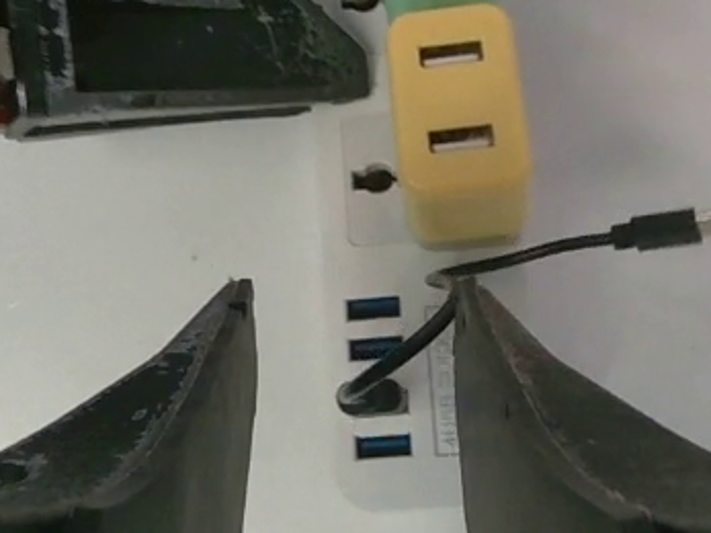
Side to side, the width of the yellow adapter is about 2.4 centimetres.
Judging from the image, the yellow adapter is about 4.9 centimetres long.
The power strip is at a depth of 22.1 centimetres.
